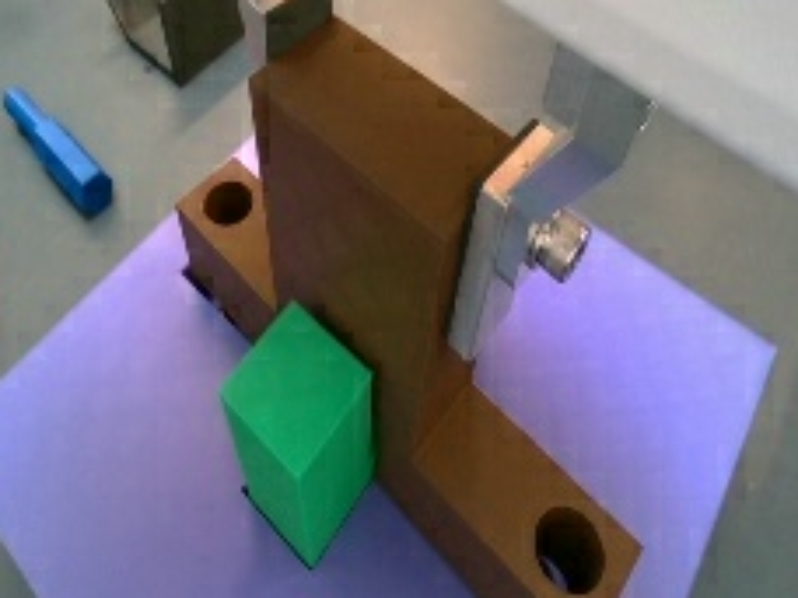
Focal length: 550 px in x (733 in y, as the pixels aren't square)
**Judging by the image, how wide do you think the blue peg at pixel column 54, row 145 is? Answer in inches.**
To fit around the blue peg at pixel column 54, row 145, the fingers should spread 1.0in.

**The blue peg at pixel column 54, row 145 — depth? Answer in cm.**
The blue peg at pixel column 54, row 145 appears at a camera distance of 32.3cm.

